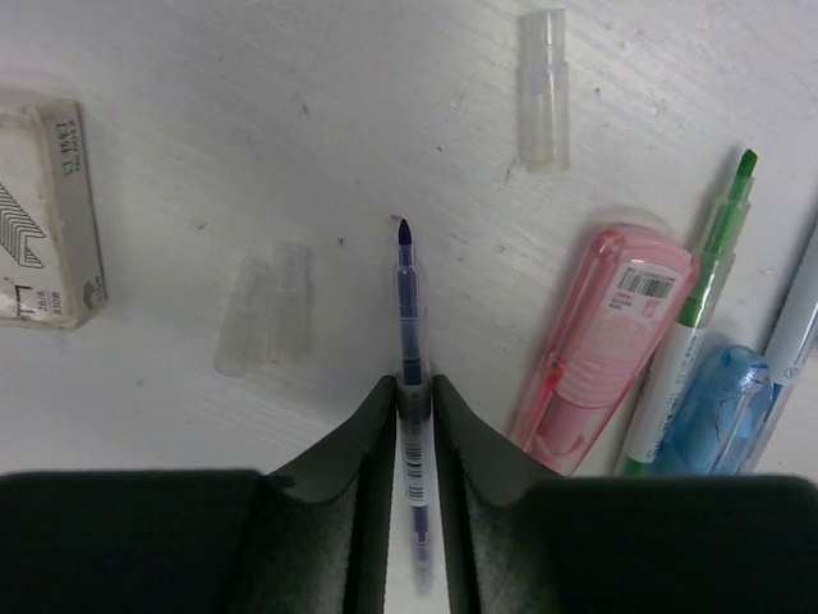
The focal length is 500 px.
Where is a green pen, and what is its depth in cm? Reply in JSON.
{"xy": [697, 320], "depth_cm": 13.3}
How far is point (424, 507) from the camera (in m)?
0.168
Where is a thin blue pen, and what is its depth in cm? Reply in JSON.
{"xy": [405, 294], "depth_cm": 13.3}
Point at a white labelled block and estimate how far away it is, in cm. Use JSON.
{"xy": [49, 211], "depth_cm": 11.0}
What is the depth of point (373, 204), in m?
0.125
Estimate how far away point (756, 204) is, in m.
0.127
